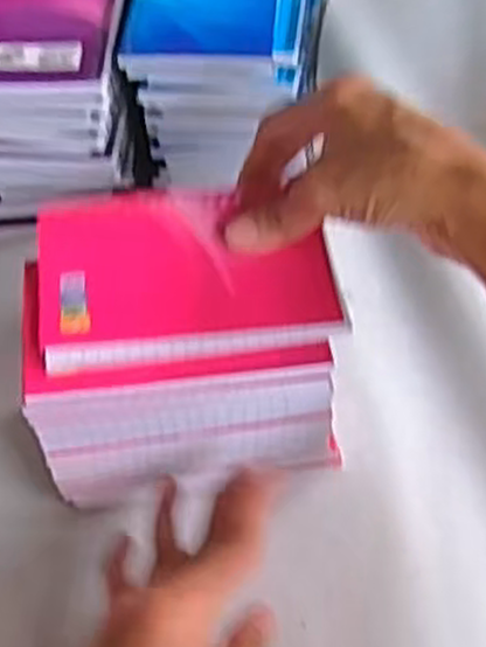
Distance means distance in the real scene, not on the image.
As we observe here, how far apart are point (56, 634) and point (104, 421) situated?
0.10 meters

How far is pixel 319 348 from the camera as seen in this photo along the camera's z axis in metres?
0.40

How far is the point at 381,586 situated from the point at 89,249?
0.677ft

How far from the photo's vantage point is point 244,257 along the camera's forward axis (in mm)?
419

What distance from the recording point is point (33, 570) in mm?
424

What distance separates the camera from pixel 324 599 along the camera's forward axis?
42.5 cm

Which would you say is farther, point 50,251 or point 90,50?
point 90,50

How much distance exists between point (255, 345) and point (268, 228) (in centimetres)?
5.6

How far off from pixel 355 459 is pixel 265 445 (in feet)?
0.20

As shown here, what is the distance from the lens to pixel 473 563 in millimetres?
441

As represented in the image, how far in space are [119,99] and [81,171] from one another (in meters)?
0.04

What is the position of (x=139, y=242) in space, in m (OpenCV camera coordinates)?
(-0.047, -0.037, 0.423)

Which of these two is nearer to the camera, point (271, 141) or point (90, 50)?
point (271, 141)

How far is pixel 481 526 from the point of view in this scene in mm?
453

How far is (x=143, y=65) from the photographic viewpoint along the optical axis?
507mm

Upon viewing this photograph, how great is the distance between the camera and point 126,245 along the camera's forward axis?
0.42 m

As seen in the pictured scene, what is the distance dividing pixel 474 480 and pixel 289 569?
0.10 metres

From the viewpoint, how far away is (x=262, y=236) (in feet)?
1.37

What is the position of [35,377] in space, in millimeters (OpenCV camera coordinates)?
(-87, 23, 384)

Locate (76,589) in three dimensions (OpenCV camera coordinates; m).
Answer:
(-0.077, 0.124, 0.421)
